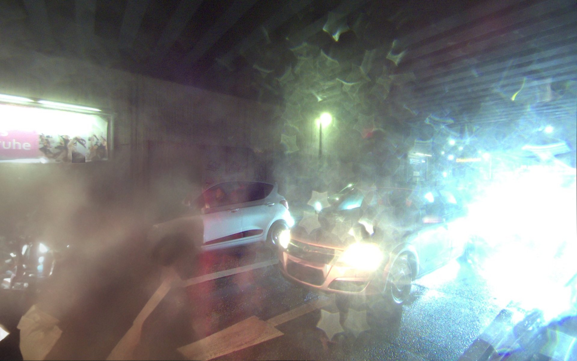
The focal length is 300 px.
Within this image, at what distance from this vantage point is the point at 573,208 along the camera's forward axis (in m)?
14.3

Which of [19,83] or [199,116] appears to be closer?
[19,83]

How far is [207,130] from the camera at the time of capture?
39.4ft

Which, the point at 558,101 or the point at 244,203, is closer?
the point at 244,203

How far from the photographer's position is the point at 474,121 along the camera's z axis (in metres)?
20.7

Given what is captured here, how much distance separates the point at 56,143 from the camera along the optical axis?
8.74 m

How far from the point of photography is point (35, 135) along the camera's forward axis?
840 cm

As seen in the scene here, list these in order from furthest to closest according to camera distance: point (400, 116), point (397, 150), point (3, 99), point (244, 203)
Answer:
point (397, 150) > point (400, 116) > point (3, 99) > point (244, 203)

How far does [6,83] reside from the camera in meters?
8.04

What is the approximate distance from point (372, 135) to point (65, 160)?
17027 mm

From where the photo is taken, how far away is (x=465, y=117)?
61.8ft

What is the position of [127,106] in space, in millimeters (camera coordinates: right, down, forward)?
(-5296, -2289, 10044)

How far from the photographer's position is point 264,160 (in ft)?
46.0

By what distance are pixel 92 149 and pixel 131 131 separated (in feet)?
4.38

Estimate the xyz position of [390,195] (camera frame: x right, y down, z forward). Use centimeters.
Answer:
(194, 32, 550)

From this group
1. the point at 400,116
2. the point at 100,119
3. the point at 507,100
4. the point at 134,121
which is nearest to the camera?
the point at 100,119

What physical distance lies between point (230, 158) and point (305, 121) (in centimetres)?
500

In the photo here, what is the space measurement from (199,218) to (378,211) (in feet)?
10.4

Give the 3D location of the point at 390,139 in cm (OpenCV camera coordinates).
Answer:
(779, -266, 2187)

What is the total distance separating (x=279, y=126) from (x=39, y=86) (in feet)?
29.9

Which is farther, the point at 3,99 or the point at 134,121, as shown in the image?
the point at 134,121

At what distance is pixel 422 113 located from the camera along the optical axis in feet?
59.3

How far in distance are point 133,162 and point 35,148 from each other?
8.56 feet
